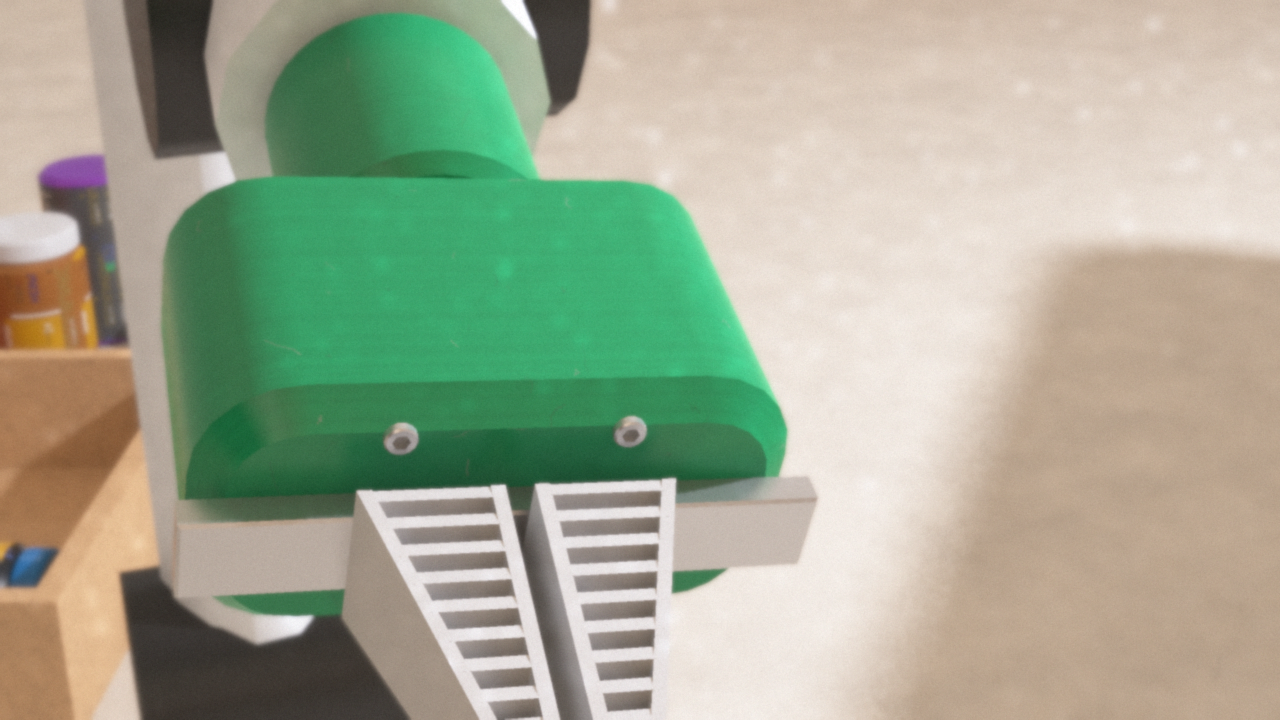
**Quick one: the jar at pixel (44, 285) or point (130, 627), which is farther out from the camera?**
jar at pixel (44, 285)

**Ranking point (346, 22) and point (387, 711) by distance from the camera, which comes out farther?**
point (387, 711)

**What's the additional depth of point (1193, 326) compared with point (529, 306), in cm? Just the number.**
104.9

**Find out if point (32, 200) is farther than 300 centimetres from the camera
Yes or no?**
No

**How far does point (93, 328) lie from the point of view of this shot, in cm? Just the number.**
126.8

**If I drew a straight line from point (387, 711) to the jar at pixel (44, 285), how long would it be, in cm? Just the number.**
66.0

